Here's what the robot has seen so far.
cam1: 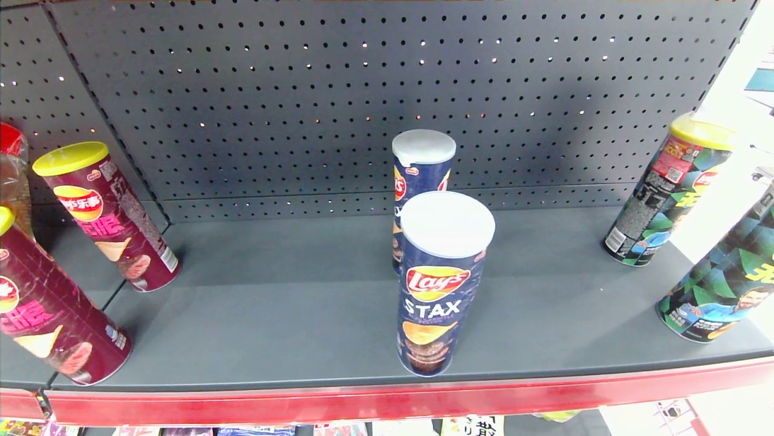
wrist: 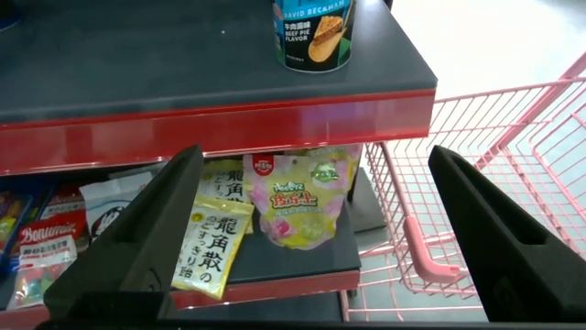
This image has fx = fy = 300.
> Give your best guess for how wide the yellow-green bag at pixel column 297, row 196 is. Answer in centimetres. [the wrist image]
I'd estimate 15.5 cm.
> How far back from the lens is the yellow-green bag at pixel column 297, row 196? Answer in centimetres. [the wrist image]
Maybe 49.7 cm.
